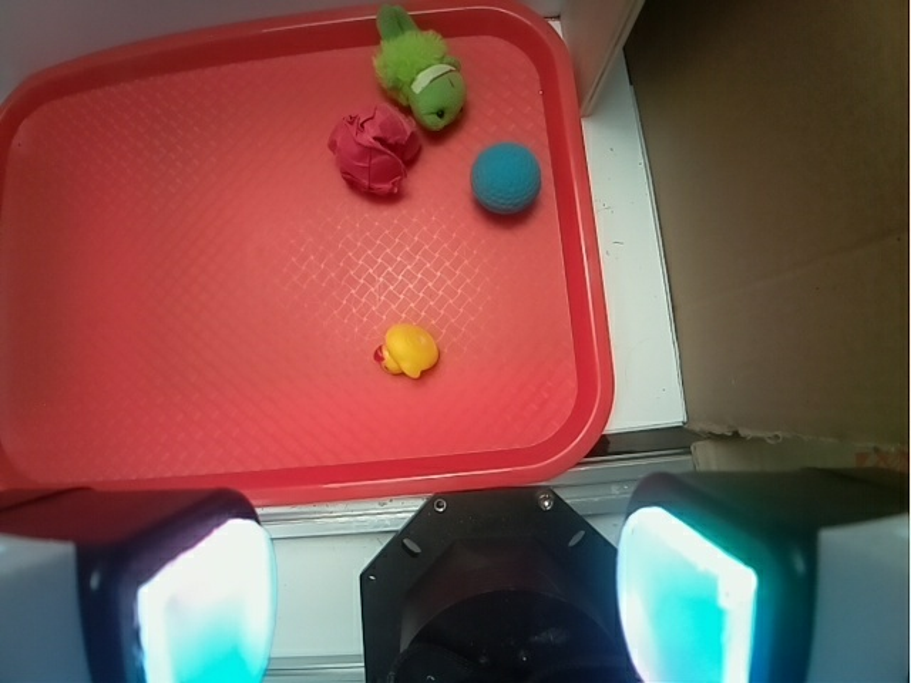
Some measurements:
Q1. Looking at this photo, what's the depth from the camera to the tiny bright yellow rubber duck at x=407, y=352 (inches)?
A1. 10.8 in

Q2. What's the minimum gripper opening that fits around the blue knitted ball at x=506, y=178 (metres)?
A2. 0.040 m

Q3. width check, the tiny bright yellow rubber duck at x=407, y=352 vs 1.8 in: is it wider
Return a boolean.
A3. False

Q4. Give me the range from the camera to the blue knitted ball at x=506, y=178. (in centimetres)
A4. 26.8 cm

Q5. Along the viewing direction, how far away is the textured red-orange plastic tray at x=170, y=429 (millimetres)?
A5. 296 mm

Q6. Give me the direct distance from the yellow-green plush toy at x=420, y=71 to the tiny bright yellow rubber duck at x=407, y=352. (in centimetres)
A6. 17.0 cm

